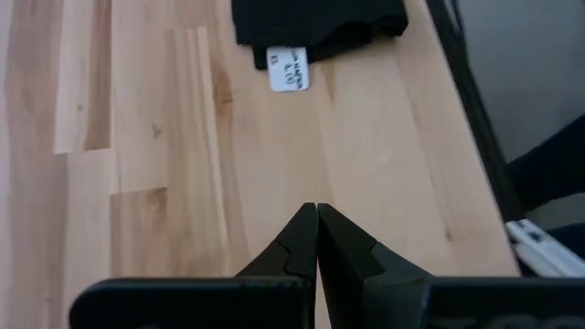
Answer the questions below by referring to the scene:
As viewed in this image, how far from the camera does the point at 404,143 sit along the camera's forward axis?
0.856 ft

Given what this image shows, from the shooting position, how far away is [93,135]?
24.5 cm

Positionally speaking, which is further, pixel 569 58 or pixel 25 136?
pixel 569 58

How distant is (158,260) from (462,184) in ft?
0.834

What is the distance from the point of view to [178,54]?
27.2cm

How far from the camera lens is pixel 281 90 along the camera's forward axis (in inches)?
10.51

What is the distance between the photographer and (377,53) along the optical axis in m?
0.286

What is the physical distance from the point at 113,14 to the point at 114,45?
1.41 inches

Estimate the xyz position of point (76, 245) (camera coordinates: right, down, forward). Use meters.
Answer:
(-0.163, 0.058, 0.219)

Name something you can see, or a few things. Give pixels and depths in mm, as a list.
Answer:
- white tag (288, 68): 270 mm

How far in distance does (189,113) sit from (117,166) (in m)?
0.072

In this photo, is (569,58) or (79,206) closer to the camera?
(79,206)

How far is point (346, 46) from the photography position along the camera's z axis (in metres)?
0.275

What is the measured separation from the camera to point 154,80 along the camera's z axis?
263 mm

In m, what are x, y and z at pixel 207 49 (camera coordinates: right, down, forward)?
(-0.081, -0.110, 0.275)

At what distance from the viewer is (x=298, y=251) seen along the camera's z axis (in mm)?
68

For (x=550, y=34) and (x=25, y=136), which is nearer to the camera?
(x=25, y=136)

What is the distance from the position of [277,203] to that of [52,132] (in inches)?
7.70
